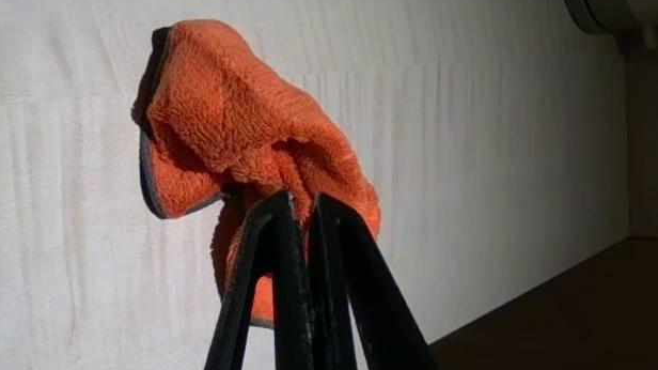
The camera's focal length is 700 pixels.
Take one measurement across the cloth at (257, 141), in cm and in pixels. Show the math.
Actual size ≈ 9.1 cm
Opposite edges: (168, 219), (310, 96)
Size in the image = √((310 − 168)² + (219 − 96)²) = 188 px
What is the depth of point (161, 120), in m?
0.323
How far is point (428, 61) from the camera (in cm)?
50.5
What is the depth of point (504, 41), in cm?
57.5
